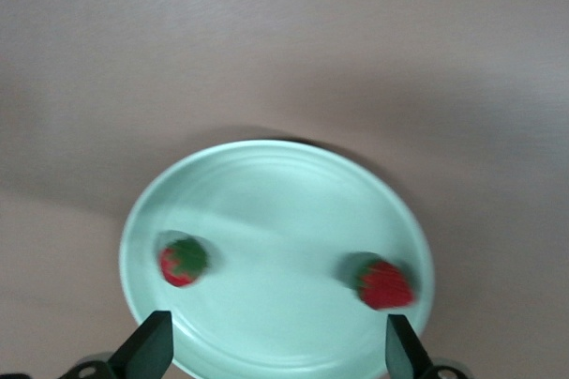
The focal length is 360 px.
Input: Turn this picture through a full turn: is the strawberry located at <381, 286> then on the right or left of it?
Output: right
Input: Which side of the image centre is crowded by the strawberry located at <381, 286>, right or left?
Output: right
